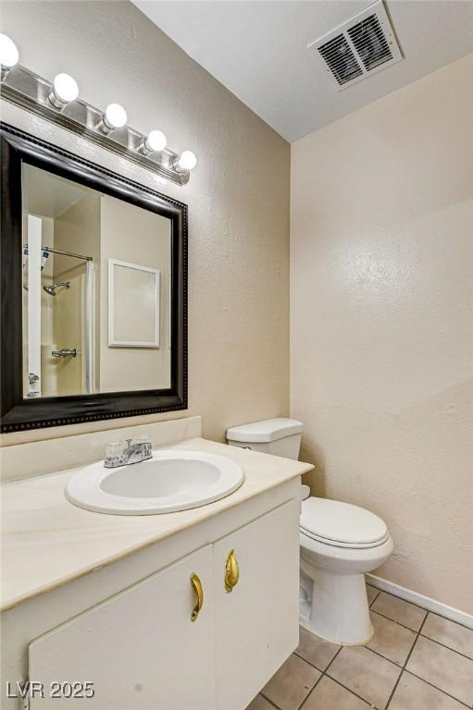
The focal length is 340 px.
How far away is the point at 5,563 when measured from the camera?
23.0 inches

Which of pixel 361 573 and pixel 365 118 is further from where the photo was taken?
pixel 365 118

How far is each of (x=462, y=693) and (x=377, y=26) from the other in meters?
2.44

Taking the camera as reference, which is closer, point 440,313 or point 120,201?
point 120,201

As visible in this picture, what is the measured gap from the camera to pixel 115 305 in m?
1.22

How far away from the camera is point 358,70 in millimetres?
1538

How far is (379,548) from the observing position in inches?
51.8

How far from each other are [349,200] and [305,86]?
566mm

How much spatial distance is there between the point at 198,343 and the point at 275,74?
1292mm

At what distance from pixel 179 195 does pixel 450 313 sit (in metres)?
1.27

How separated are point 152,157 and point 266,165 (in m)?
0.83

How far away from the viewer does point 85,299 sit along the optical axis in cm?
113

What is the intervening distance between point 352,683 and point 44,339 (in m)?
1.55

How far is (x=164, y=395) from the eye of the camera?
1.35m

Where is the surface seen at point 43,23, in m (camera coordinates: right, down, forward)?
(-0.58, -1.00, 1.03)

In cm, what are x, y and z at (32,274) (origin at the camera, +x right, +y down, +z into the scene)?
(-60, -24, 101)

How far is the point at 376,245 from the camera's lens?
5.65 feet

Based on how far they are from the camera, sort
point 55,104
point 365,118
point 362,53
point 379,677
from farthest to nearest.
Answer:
point 365,118 → point 362,53 → point 379,677 → point 55,104

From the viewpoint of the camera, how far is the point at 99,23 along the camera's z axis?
1.17 metres

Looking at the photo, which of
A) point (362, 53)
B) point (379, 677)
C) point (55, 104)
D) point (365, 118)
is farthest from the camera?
point (365, 118)

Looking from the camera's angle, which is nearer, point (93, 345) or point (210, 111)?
point (93, 345)

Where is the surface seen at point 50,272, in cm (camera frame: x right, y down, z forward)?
(-57, -25, 104)

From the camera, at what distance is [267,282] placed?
1.88 meters
